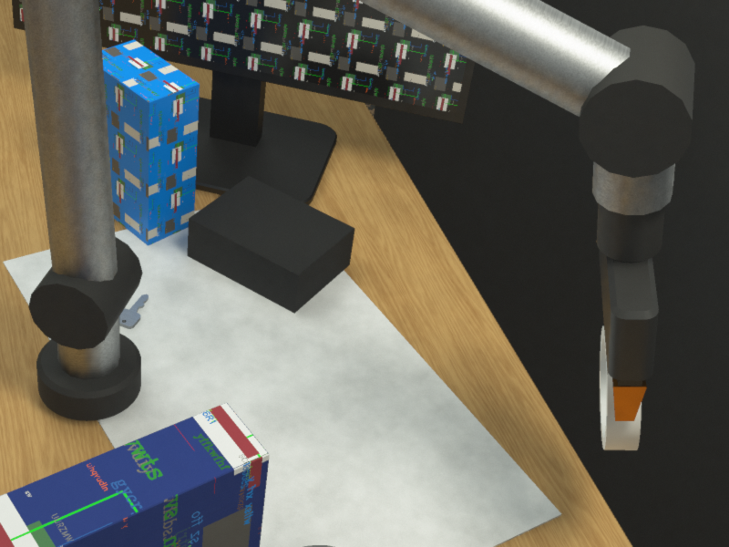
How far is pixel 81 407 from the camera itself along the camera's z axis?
99.8cm

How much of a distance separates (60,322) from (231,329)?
20.9 cm

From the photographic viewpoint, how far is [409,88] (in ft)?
4.100

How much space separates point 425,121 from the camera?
2087mm

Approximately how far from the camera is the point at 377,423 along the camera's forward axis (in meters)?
1.053

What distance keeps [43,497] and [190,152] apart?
491 millimetres

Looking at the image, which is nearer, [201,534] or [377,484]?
[201,534]

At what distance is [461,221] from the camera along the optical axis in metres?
1.988

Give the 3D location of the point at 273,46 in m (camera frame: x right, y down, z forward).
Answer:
(-0.095, -0.239, 1.251)

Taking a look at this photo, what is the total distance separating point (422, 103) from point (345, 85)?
0.084 metres

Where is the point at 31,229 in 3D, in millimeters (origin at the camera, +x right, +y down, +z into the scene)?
(-338, -45, 1205)

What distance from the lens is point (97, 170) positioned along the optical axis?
2.886 ft

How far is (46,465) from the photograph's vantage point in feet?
3.196

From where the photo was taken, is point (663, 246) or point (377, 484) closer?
point (377, 484)

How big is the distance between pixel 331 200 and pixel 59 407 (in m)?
0.422

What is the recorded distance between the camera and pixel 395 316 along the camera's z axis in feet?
3.838

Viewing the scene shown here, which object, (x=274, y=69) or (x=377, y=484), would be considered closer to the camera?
(x=377, y=484)

